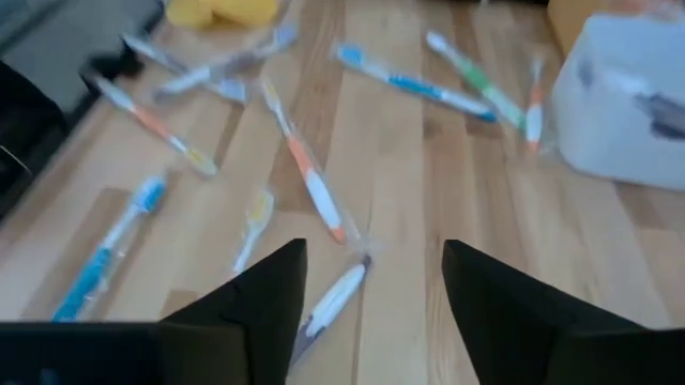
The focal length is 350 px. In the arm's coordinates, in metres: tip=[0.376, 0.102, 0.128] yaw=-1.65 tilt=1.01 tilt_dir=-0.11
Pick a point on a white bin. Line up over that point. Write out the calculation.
White bin: pixel (622, 133)
Spot straight below the gripper: (347, 356)
Offset right in the image ≈ 0.220 m
Offset up in the image ≈ 0.156 m
Image right, in the arm's axes = (cos(yaw), sin(yaw)) = (cos(-1.65), sin(-1.65)) = (-0.079, -0.997)
Image up, in the arm's axes = (-sin(yaw), cos(yaw)) = (0.997, -0.079)
Move = offset right × image right + offset up × image up = 0.220 × (-0.079, -0.997) + 0.156 × (0.997, -0.079) = (0.138, -0.232) m
New position = tip + move = (0.376, 0.102) + (0.138, -0.232) = (0.514, -0.130) m
Distance to move = √(0.138² + (-0.232)²) = 0.270 m
Lined up already (within 0.02 m)? 0.270 ≥ 0.02, so no
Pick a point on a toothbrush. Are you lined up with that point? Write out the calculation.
Toothbrush: pixel (350, 55)
Spot straight below the gripper: (347, 356)
Offset right in the image ≈ 0.006 m
Offset up in the image ≈ 0.315 m
Image right, in the arm's axes = (cos(yaw), sin(yaw)) = (cos(-1.65), sin(-1.65)) = (-0.079, -0.997)
Image up, in the arm's axes = (-sin(yaw), cos(yaw)) = (0.997, -0.079)
Move = offset right × image right + offset up × image up = 0.006 × (-0.079, -0.997) + 0.315 × (0.997, -0.079) = (0.314, -0.031) m
New position = tip + move = (0.376, 0.102) + (0.314, -0.031) = (0.690, 0.071) m
Distance to move = √(0.314² + (-0.031)²) = 0.316 m
Lined up (within 0.02 m)? 0.316 ≥ 0.02, so no
